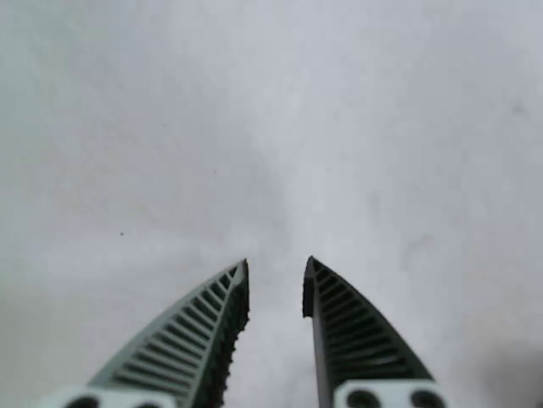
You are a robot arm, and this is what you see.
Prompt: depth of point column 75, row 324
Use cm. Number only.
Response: 13.5

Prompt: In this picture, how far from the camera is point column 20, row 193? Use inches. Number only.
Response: 5.0

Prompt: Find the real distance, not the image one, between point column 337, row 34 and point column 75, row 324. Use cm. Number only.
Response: 13.4

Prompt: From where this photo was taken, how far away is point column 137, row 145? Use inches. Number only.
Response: 5.0

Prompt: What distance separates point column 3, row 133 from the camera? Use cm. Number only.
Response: 12.5

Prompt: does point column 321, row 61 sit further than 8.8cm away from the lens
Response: yes

